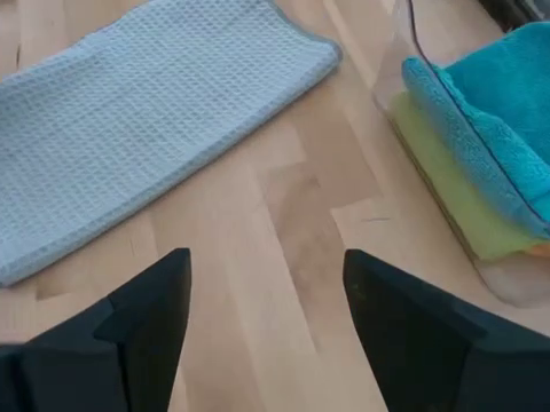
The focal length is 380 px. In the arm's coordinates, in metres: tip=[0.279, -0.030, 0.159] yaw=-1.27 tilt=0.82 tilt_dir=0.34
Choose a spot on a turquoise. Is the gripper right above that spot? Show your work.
Turquoise: at (516, 102)
Spot straight below the gripper: (268, 340)
Error right in the image: about 0.187 m
Error up in the image: about 0.158 m
Image right, in the arm's axes = (cos(yaw), sin(yaw)) = (cos(-1.27), sin(-1.27)) = (0.296, -0.955)
Image up, in the arm's axes = (-sin(yaw), cos(yaw)) = (0.955, 0.296)
Move = error right * image right + error up * image up = 0.187 * (0.296, -0.955) + 0.158 * (0.955, 0.296) = (0.206, -0.132) m
New position = tip + move = (0.279, -0.030) + (0.206, -0.132) = (0.485, -0.162) m
Length of the move = sqrt(0.206^2 + (-0.132)^2) = 0.245 m
Lined up (within 0.02 m)? 0.245 >= 0.02, so no
